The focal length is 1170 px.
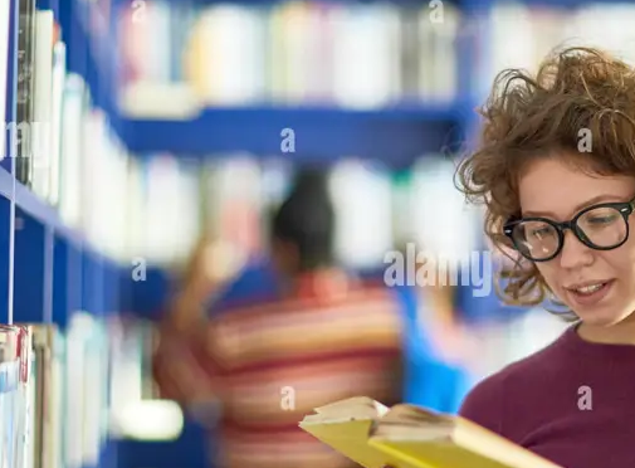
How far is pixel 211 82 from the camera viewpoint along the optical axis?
361 cm

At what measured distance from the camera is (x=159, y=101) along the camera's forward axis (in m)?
3.58

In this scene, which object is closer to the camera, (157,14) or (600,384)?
(600,384)

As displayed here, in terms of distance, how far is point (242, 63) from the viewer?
3.61m

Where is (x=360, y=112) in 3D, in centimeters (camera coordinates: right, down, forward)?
(13, -37, 356)

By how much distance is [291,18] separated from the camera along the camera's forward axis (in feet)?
11.7

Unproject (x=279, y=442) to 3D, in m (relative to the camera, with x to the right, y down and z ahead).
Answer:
(-0.08, 0.42, 2.36)

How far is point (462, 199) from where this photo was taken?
353 centimetres

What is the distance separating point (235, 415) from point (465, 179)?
3.32 feet

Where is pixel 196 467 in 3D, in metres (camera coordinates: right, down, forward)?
(-0.38, 0.73, 3.68)

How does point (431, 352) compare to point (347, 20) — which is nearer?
point (431, 352)

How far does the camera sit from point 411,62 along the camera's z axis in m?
3.55

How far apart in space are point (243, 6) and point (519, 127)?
2428mm

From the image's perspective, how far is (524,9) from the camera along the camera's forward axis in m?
3.57

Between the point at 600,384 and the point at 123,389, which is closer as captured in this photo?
the point at 600,384

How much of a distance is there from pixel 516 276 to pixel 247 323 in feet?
3.00

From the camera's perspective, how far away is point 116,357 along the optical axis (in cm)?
345

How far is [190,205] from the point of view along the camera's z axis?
3.63 m

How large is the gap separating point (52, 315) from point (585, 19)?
2.04 meters

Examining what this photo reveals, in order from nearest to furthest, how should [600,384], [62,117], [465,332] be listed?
[600,384]
[62,117]
[465,332]

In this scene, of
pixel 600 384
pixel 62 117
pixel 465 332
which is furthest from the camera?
pixel 465 332

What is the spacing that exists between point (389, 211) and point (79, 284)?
125cm

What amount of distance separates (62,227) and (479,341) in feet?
5.35
